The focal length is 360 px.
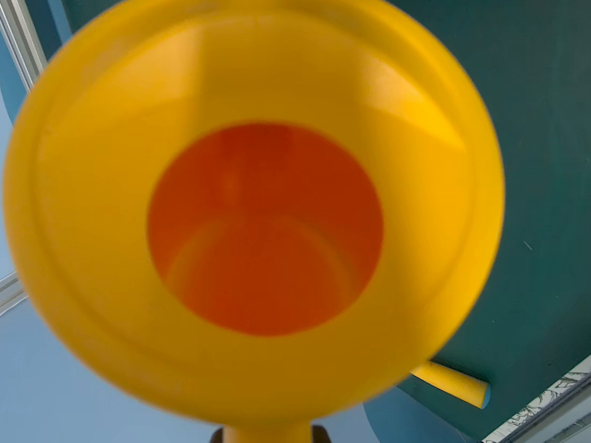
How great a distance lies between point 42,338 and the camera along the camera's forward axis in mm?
549

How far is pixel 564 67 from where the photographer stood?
0.231 metres

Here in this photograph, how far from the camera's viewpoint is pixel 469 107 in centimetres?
6.6

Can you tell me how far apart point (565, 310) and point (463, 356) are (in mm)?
124

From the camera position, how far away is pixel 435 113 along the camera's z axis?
0.219 ft

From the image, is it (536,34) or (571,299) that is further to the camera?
(571,299)

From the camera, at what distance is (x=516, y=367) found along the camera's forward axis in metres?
0.371

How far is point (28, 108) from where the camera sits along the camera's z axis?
59 millimetres

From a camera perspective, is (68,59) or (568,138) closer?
(68,59)

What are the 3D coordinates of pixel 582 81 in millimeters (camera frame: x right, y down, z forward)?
(171, -79, 230)

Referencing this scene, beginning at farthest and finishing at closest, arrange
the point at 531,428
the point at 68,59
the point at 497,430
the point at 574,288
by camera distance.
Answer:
1. the point at 497,430
2. the point at 531,428
3. the point at 574,288
4. the point at 68,59

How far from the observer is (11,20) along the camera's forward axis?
0.435 metres

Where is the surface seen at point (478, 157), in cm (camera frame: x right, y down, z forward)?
(3.2, -1.0, 6.5)

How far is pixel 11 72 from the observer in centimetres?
48.0

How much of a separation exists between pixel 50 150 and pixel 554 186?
0.306 m

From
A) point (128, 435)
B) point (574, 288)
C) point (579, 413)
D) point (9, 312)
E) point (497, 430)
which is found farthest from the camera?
point (9, 312)

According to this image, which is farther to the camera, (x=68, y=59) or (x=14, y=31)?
(x=14, y=31)

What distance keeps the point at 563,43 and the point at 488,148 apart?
0.220 m

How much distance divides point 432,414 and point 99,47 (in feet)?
1.867

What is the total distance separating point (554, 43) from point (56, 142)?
27.1 centimetres

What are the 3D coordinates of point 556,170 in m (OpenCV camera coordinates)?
(0.179, -0.033, 0.262)

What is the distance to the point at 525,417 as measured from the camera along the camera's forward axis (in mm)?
397

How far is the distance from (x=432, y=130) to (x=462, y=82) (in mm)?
11
